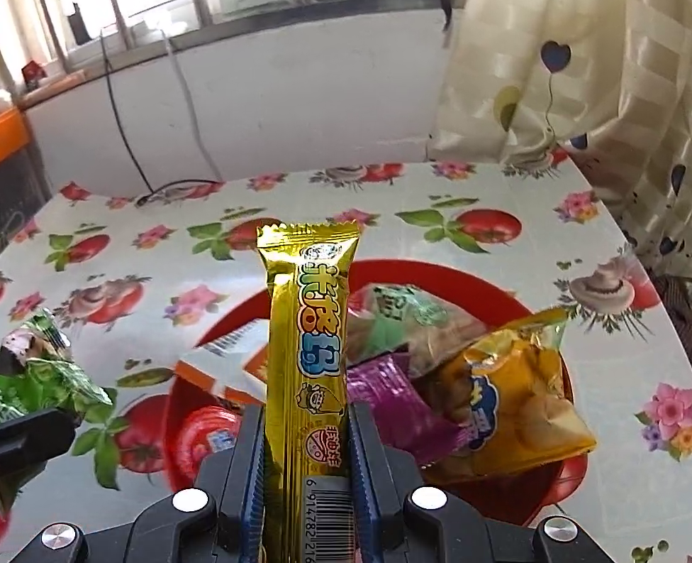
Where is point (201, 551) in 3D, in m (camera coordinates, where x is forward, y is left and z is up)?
(0.065, 0.025, -0.049)

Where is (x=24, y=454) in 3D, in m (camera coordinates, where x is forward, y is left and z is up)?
(0.112, 0.110, -0.059)

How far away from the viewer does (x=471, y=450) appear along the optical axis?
0.179 m

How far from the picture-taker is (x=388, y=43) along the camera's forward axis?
0.514m

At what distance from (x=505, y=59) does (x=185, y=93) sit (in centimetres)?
45.2

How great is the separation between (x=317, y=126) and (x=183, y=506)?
590mm

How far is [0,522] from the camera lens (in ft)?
0.665

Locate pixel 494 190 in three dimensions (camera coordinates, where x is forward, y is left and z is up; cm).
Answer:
(47.6, -17.2, 10.5)

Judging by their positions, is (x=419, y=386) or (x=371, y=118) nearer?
(x=419, y=386)

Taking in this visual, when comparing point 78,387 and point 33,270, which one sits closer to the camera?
point 78,387

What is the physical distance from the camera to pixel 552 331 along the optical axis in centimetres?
19.6

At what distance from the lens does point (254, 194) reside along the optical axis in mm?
547

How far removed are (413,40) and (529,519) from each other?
0.544 m

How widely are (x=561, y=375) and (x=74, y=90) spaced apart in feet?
2.557

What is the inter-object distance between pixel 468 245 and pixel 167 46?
50.6 cm

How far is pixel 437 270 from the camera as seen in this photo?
283mm

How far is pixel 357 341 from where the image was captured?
10.13 inches

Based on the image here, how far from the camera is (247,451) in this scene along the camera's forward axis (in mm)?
95

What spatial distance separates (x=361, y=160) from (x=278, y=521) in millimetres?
578

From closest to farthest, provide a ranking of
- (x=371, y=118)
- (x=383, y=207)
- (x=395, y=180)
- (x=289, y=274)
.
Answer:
1. (x=289, y=274)
2. (x=383, y=207)
3. (x=395, y=180)
4. (x=371, y=118)

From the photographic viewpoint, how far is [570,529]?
6.6 cm

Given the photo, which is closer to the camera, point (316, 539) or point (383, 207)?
point (316, 539)

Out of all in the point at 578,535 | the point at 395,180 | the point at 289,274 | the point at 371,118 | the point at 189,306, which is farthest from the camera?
the point at 371,118
